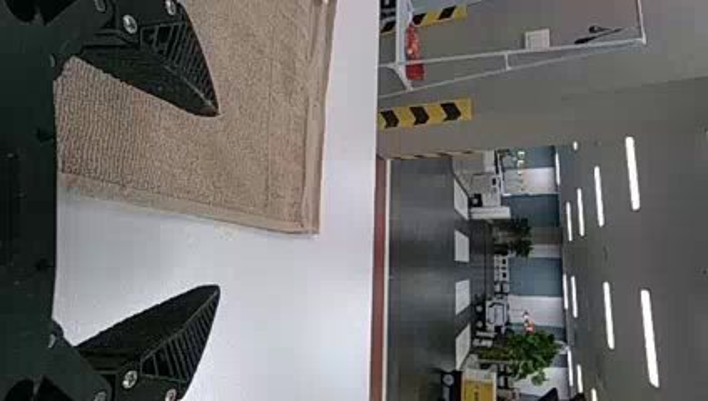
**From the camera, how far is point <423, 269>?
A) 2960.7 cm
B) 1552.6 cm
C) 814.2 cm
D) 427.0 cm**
D

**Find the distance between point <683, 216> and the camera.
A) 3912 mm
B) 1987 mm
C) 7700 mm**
A

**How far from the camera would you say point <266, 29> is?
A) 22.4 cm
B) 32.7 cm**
B

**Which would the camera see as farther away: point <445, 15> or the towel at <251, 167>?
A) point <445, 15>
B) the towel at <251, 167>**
A

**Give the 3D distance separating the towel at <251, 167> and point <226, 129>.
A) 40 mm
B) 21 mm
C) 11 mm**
A

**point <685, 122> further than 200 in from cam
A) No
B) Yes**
A

